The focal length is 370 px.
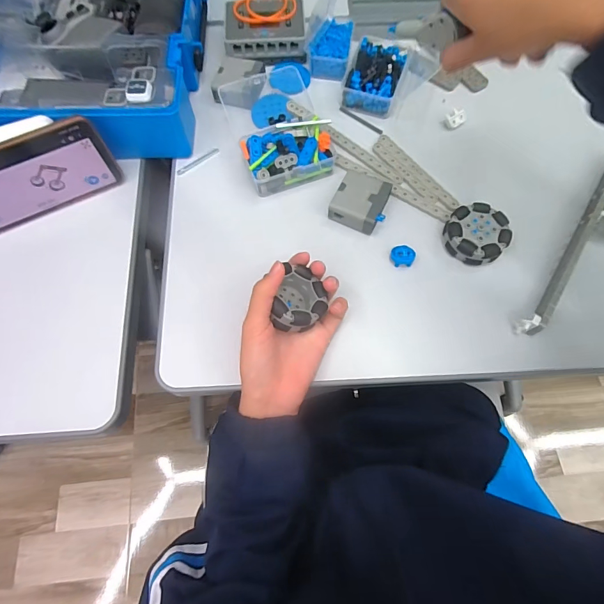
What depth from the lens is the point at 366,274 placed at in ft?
1.26

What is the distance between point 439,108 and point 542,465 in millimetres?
889

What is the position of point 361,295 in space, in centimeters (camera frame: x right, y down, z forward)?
(6.1, -0.6, 37.8)

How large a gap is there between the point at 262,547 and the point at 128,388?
0.19 m

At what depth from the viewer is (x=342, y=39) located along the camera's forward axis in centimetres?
46.4

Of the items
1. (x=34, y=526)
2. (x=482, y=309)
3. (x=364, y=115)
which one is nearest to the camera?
(x=482, y=309)

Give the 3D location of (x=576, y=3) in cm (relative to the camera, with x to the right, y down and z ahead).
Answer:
(15.6, -16.9, 21.8)

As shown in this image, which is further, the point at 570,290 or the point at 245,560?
the point at 570,290

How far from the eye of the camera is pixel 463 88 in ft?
1.54

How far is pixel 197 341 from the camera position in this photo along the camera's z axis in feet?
1.21

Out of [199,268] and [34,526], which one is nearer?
[199,268]

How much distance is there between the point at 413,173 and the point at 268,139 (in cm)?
16.5

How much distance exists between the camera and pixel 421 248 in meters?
0.39

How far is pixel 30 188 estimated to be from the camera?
38.1cm

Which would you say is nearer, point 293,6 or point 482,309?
point 482,309

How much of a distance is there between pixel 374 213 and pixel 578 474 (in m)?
0.90

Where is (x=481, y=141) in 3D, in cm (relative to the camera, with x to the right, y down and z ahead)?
(21.1, -18.7, 44.3)

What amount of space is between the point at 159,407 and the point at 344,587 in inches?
30.73

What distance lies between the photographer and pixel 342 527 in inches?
12.06

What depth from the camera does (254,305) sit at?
0.30 metres

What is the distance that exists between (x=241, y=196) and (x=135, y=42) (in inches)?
7.55

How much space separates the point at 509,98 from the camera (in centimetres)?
45.3

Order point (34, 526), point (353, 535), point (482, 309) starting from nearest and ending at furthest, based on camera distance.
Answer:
point (353, 535) < point (482, 309) < point (34, 526)
